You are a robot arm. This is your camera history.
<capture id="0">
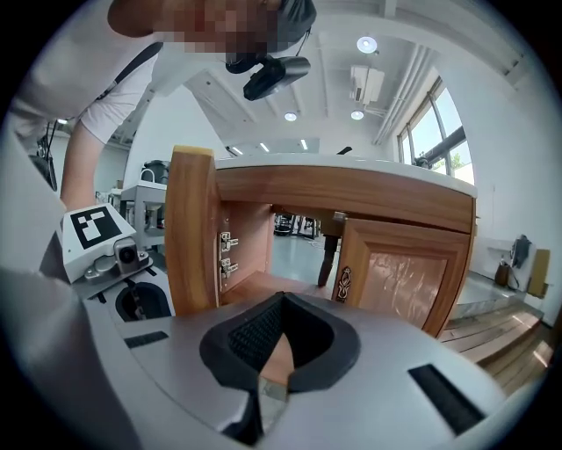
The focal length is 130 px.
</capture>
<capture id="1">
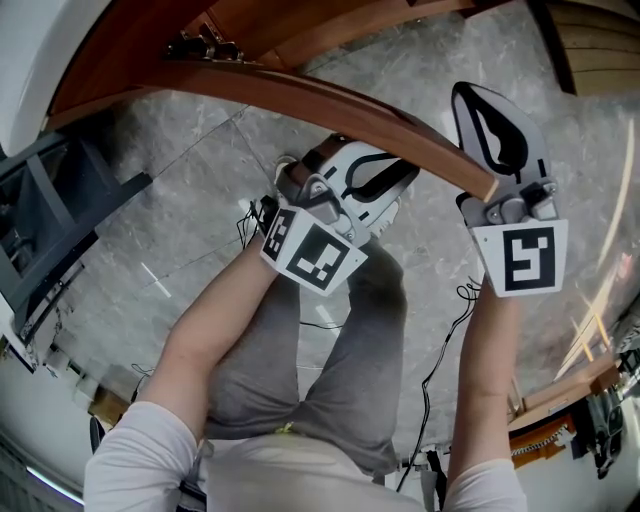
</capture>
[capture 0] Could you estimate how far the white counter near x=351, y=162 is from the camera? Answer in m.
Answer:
About 0.21 metres
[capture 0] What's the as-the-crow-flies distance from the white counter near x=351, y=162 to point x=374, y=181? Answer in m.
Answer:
About 0.05 metres
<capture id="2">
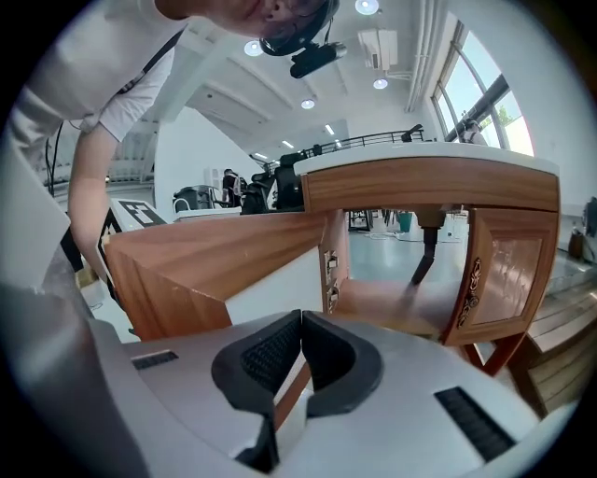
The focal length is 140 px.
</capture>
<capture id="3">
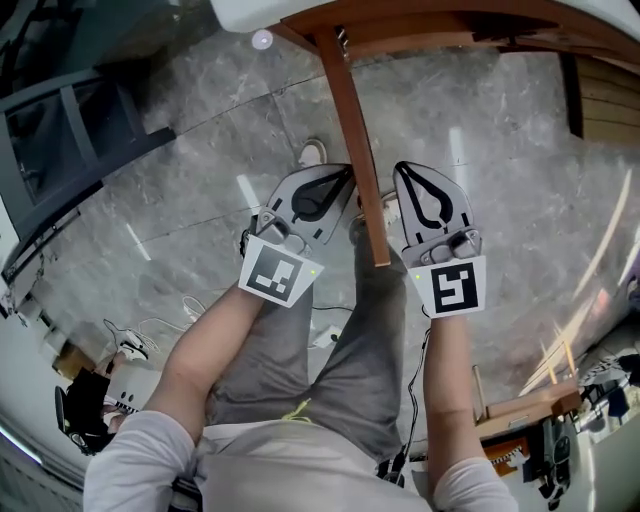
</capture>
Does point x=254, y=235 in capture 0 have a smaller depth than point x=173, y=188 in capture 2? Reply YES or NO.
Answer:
YES
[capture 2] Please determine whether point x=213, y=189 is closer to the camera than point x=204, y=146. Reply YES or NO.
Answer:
YES
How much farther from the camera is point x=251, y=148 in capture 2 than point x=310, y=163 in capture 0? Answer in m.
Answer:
8.48 metres
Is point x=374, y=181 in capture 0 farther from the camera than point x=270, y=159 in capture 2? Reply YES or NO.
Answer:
NO
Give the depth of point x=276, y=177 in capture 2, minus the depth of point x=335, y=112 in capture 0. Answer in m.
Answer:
-3.74 metres
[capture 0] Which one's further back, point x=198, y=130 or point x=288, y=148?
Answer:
Point x=288, y=148
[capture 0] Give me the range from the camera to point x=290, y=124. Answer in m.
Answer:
About 6.70 metres
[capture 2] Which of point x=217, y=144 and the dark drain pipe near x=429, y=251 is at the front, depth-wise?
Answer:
The dark drain pipe near x=429, y=251
